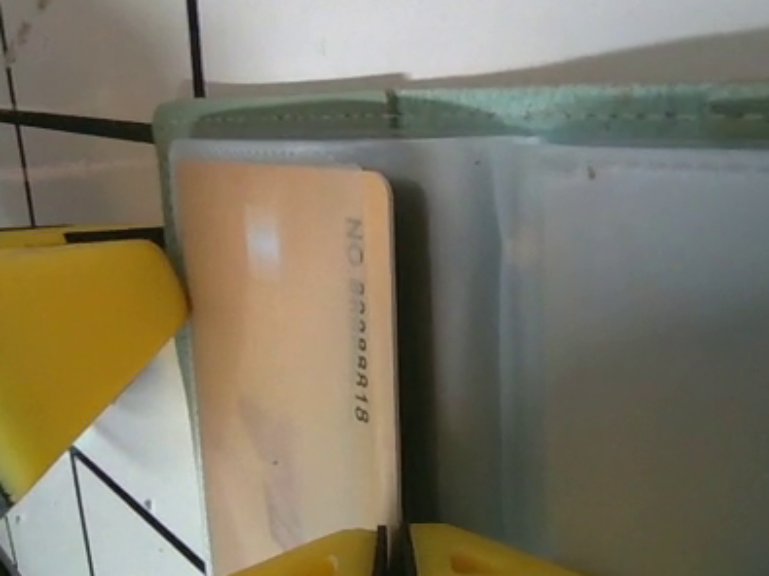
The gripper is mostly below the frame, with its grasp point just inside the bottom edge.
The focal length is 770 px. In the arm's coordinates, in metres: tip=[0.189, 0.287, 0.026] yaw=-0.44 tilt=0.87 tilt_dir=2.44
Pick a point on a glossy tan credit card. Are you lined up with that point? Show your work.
Glossy tan credit card: pixel (291, 374)
Where the gripper would land if lowered straight down: (485, 515)
Offset right in the image ≈ -0.028 m
Offset up in the image ≈ 0.015 m
Image right, in the arm's axes = (cos(yaw), sin(yaw)) = (cos(-0.44), sin(-0.44)) = (0.905, -0.426)
Image up, in the arm's axes = (-sin(yaw), cos(yaw)) = (0.426, 0.905)
Move = offset right × image right + offset up × image up = -0.028 × (0.905, -0.426) + 0.015 × (0.426, 0.905) = (-0.019, 0.026) m
New position = tip + move = (0.189, 0.287) + (-0.019, 0.026) = (0.170, 0.313) m
Length of the move = √((-0.019)² + 0.026²) = 0.032 m
Lined up (within 0.02 m)? 0.032 ≥ 0.02, so no
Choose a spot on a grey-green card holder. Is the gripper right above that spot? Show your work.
Grey-green card holder: pixel (692, 394)
Where the gripper would land if lowered straight down: (485, 515)
Offset right in the image ≈ 0.033 m
Offset up in the image ≈ 0.032 m
Image right, in the arm's axes = (cos(yaw), sin(yaw)) = (cos(-0.44), sin(-0.44)) = (0.905, -0.426)
Image up, in the arm's axes = (-sin(yaw), cos(yaw)) = (0.426, 0.905)
Move = offset right × image right + offset up × image up = 0.033 × (0.905, -0.426) + 0.032 × (0.426, 0.905) = (0.043, 0.015) m
New position = tip + move = (0.189, 0.287) + (0.043, 0.015) = (0.232, 0.302) m
Length of the move = √(0.043² + 0.015²) = 0.046 m
Lined up (within 0.02 m)? 0.046 ≥ 0.02, so no
